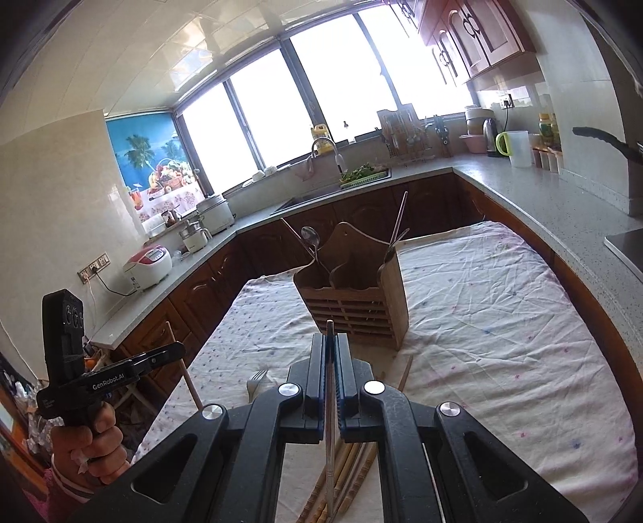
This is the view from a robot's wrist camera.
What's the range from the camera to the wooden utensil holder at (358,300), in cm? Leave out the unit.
33.4
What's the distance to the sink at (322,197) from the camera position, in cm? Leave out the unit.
139.9
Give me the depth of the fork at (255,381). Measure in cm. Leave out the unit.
38.1
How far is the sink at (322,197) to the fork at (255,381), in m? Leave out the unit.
1.203
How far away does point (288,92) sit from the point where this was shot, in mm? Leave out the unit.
1680
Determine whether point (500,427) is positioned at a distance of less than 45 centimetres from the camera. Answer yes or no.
yes
